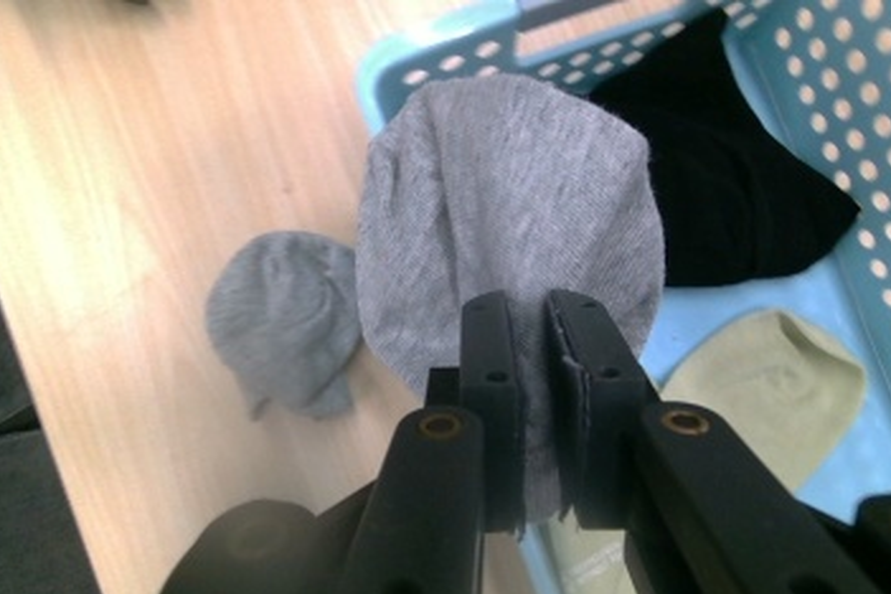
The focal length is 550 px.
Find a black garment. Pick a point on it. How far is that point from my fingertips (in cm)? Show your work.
Where the fingertips would meet: pixel (522, 336), depth ≈ 11.2 cm
Black garment: pixel (755, 211), depth ≈ 25.8 cm
Ahead = object depth − fingertip depth = 25.8 − 11.2 = 14.6 cm
Right of the fingertips ≈ 12.1 cm
Down from the fingertips ≈ -5.0 cm
Straight-line distance = √(ahead² + right² + down²) = √(14.6² + 12.1² + (-5.0)²) = 19.6 cm
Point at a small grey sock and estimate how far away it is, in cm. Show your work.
Pixel: (283, 323)
Edge pixels: (283, 232), (283, 402)
Apparent span = 402 − 232 = 170 px
Real span ≈ 7.2 cm
Depth = focal length × real span / apparent span = 550 × 7.2 / 170 = 23.3 cm
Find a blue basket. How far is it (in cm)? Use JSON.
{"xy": [844, 69], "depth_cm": 24.1}
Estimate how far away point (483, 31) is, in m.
0.200
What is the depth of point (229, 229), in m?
0.274
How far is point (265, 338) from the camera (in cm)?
22.9
